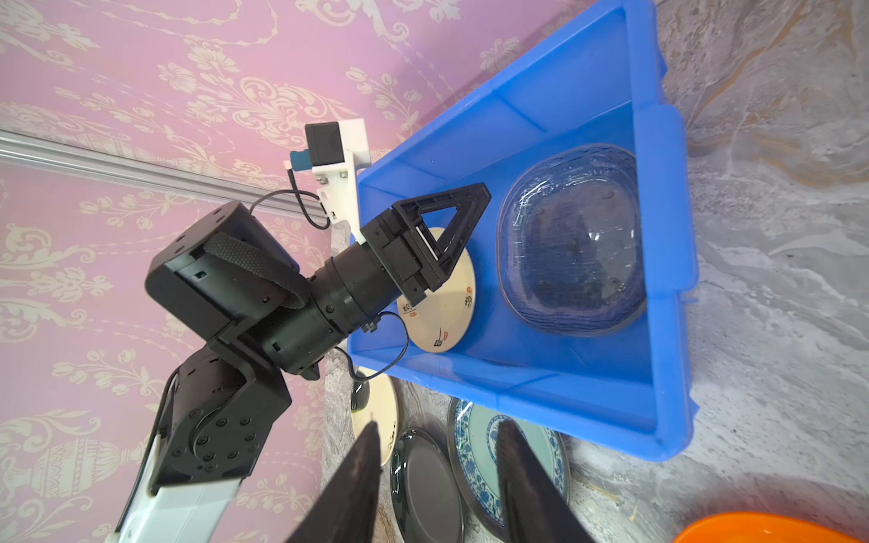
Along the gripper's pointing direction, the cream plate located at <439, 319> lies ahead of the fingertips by 27.2 cm.
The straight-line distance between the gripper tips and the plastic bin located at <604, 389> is 18.3 cm.
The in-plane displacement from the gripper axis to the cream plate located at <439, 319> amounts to 0.4 cm right and 15.3 cm down.
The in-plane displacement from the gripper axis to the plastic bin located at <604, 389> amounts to 12.4 cm right and 8.8 cm down.
